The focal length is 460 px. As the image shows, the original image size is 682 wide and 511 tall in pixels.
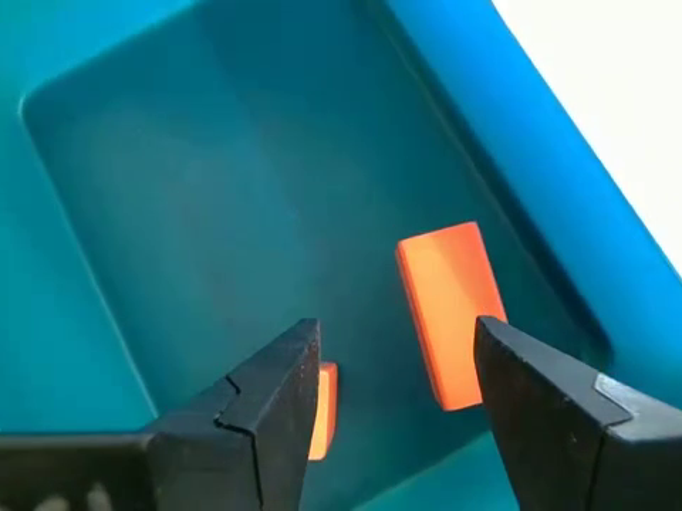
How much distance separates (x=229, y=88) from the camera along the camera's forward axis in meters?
0.213

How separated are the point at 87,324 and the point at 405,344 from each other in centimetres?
13.1

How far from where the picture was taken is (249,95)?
0.212 m

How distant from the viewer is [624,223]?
0.442ft

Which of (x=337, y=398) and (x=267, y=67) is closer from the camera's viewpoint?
(x=337, y=398)

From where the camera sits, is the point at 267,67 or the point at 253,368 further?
the point at 267,67

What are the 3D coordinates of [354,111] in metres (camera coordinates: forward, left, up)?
(0.208, -0.006, 0.065)

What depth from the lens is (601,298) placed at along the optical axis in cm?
16.1

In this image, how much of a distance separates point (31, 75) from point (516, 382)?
9.60 inches

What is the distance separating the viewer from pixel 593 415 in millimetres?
60

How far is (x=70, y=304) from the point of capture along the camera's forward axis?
19.0 centimetres

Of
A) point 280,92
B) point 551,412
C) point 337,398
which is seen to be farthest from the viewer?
point 280,92

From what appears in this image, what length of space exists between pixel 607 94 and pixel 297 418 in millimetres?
200

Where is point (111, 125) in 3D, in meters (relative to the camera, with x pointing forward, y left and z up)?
(0.214, 0.105, 0.060)

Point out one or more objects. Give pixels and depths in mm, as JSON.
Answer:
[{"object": "orange bar", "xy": [446, 308], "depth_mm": 155}, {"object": "blue bin", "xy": [151, 215], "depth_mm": 206}]

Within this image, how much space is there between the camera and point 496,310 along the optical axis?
15.4 centimetres

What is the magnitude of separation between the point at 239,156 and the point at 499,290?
0.418 ft

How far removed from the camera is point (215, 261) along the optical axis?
0.661 feet
